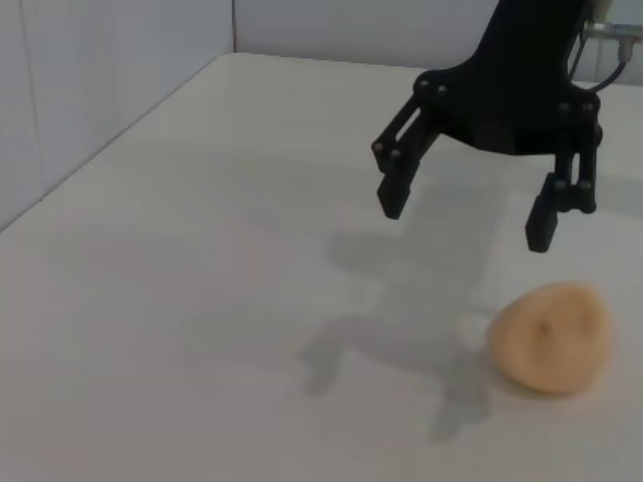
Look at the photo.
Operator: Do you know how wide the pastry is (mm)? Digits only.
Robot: 64
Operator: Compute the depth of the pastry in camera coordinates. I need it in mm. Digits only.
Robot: 478
